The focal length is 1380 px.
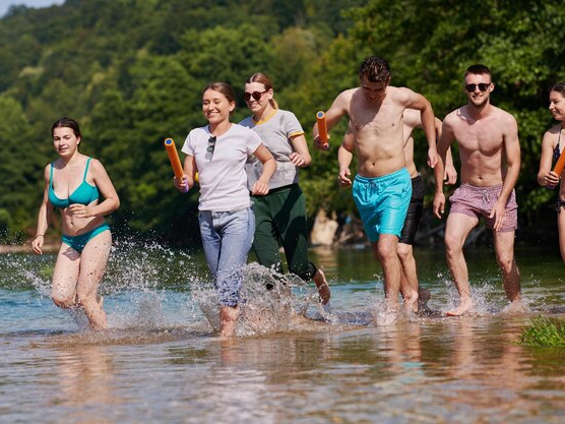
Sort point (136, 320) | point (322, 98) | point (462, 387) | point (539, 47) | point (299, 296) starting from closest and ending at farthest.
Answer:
point (462, 387), point (136, 320), point (299, 296), point (539, 47), point (322, 98)

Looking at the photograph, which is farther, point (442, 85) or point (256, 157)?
point (442, 85)

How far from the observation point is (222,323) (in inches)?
444

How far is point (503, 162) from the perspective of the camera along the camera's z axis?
40.8 ft

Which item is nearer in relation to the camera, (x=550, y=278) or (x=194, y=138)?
(x=194, y=138)

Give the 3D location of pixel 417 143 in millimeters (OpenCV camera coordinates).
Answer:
(3801, -1922, 38859)

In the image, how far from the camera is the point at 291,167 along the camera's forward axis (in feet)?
39.7

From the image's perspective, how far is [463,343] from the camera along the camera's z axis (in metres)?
9.64

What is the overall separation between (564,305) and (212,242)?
13.3 ft

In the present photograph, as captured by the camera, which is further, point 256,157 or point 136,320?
point 136,320

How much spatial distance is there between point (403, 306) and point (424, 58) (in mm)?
28065

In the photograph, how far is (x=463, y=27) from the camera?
37.3 m

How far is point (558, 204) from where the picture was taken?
489 inches

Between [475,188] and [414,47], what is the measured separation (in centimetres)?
3372

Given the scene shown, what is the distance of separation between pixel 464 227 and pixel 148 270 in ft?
52.9

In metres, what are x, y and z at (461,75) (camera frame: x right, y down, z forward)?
(4.60, -3.49, 35.32)

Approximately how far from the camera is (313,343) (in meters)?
10.3

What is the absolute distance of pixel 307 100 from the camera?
7862cm

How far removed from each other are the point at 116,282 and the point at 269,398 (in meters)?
15.7

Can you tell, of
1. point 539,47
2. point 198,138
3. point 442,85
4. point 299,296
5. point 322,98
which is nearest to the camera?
point 198,138

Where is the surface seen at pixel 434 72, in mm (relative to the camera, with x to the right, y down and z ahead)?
(4623, -4237, 41886)

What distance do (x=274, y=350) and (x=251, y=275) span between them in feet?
7.01

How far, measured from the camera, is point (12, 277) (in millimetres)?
26867
